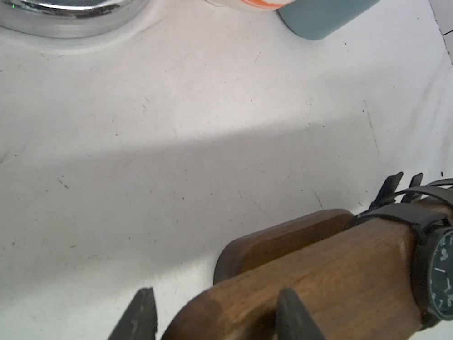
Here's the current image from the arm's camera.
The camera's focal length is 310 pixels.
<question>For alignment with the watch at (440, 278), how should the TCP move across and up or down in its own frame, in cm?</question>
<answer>10.6 centimeters right; 3.3 centimeters down</answer>
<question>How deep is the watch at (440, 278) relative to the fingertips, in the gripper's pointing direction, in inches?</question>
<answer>approx. 1.4 inches</answer>
